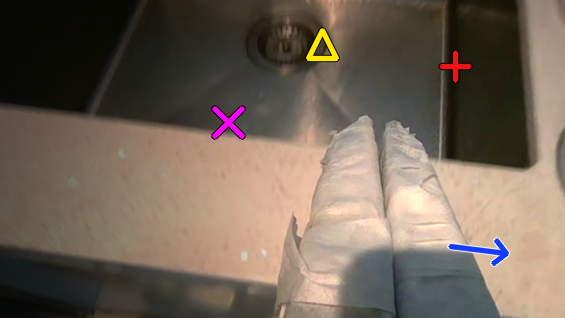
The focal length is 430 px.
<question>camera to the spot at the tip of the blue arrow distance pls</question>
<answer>255 millimetres</answer>
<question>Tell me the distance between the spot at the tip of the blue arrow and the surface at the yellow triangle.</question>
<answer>459 millimetres</answer>
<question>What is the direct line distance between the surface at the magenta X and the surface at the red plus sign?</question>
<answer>321 millimetres</answer>
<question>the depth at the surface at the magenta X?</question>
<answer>598 millimetres</answer>
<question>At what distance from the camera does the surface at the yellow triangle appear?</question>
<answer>642 millimetres</answer>
